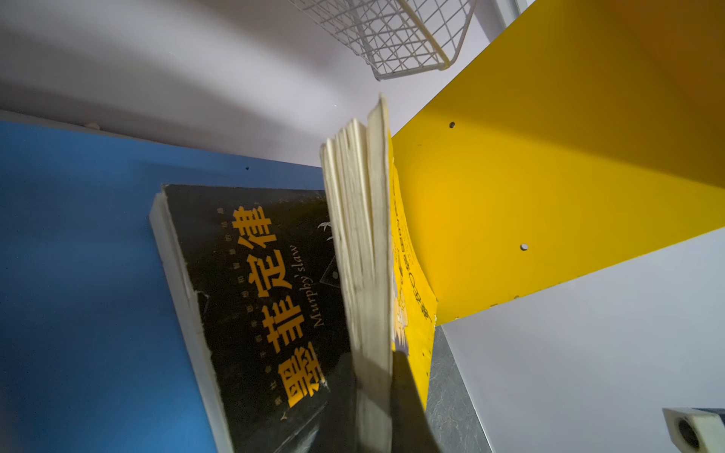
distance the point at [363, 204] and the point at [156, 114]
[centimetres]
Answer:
37.0 cm
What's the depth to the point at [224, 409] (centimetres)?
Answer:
12.0 cm
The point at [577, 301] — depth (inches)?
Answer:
17.8 in
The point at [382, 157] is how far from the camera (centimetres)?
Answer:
8.0 cm
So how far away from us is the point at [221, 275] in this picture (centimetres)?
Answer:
14.1 cm
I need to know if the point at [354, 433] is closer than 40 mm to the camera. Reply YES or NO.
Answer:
NO
